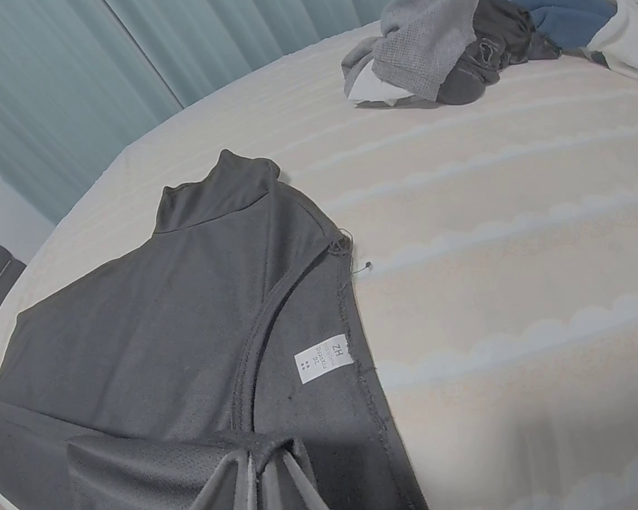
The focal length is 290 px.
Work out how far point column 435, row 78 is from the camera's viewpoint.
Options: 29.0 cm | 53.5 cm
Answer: 29.0 cm
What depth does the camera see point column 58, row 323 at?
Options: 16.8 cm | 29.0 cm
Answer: 29.0 cm
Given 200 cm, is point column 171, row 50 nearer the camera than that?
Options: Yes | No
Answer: Yes
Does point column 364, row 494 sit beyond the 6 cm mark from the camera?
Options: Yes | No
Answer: Yes
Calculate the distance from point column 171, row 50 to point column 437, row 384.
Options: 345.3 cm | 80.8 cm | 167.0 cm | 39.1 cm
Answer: 167.0 cm
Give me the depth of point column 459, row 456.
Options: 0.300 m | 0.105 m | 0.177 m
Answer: 0.105 m
